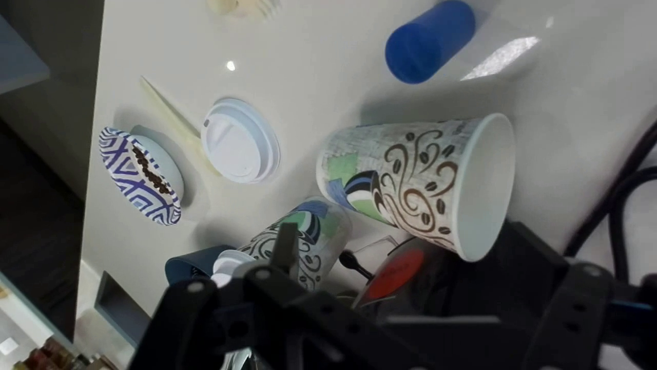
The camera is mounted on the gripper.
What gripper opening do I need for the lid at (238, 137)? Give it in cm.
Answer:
~8.6 cm
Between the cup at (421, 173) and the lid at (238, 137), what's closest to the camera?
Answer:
The cup
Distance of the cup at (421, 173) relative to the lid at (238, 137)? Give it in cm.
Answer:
~21.7 cm
